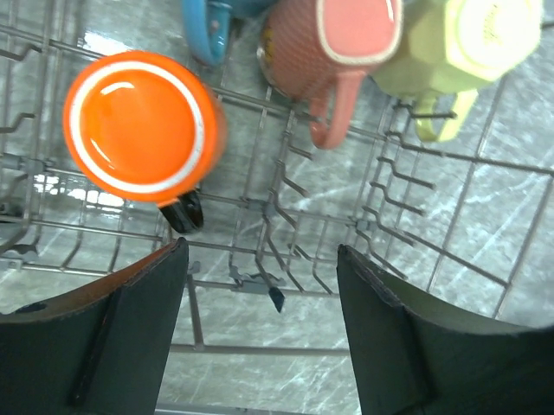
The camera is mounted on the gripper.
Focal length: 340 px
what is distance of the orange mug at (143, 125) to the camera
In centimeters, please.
around 17.9 centimeters
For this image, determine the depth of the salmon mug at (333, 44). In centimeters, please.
around 18.0 centimeters
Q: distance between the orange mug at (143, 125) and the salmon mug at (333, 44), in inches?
around 4.4 inches
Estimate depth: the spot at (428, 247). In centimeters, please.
around 43.8 centimeters
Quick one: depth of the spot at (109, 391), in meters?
around 0.083 meters
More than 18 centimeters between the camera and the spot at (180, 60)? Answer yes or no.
yes
